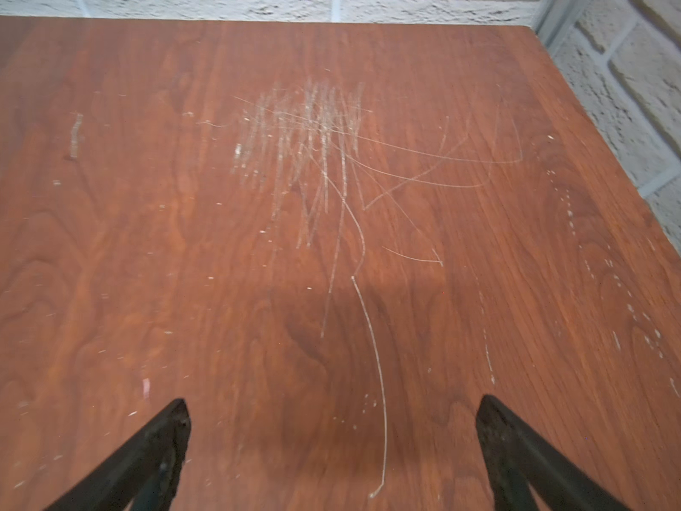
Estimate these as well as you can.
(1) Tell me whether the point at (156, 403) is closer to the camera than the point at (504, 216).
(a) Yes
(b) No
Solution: a
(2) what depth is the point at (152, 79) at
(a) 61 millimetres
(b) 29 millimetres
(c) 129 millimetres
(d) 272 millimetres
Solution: d
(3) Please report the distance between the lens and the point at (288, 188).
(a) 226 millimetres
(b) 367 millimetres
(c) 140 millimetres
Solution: a
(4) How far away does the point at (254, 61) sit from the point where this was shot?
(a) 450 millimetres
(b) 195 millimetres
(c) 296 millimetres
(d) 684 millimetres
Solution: c
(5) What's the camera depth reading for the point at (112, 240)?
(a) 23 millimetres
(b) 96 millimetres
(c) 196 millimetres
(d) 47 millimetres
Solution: c
